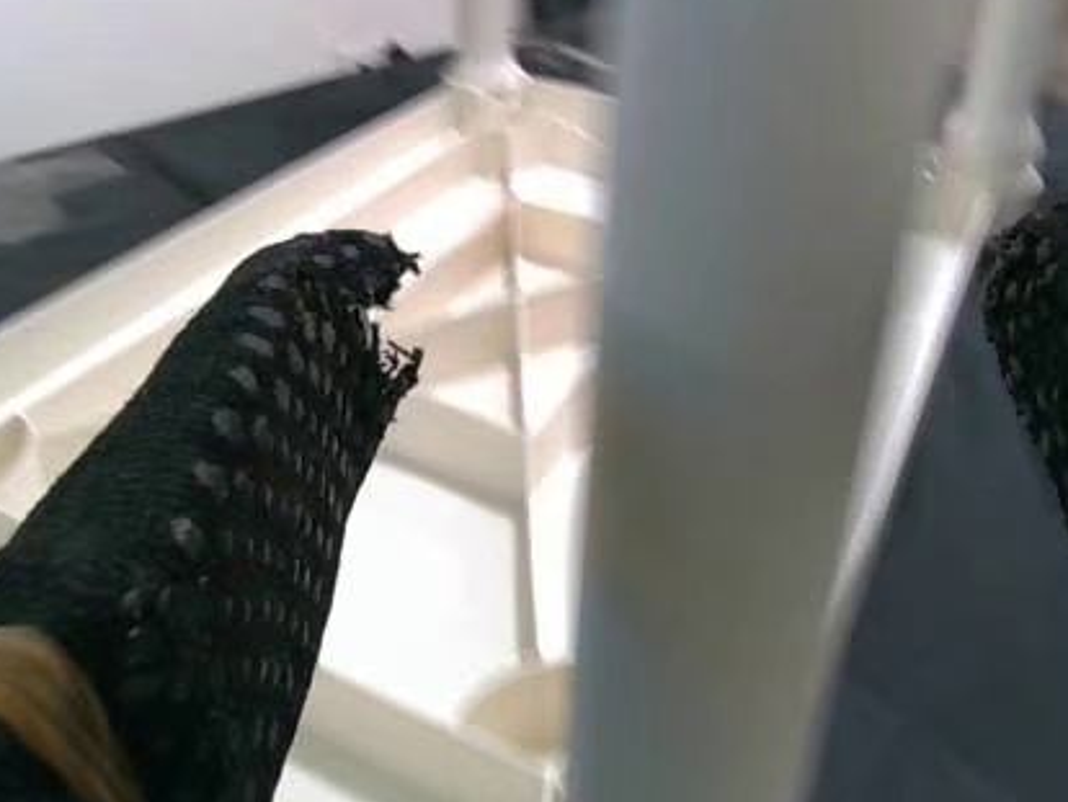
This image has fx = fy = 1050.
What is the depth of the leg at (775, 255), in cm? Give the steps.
Actual size ≈ 2.8 cm
Endpoints: (606, 243), (896, 265)
Size in pixels = √((896 − 606)² + (265 − 243)²) = 291 px
Depth = focal length × actual size ÷ size in pixels = 1050 × 2.8 ÷ 291 = 10.1 cm
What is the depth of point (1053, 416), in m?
0.087
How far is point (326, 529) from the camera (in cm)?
8.1
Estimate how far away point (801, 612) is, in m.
0.112
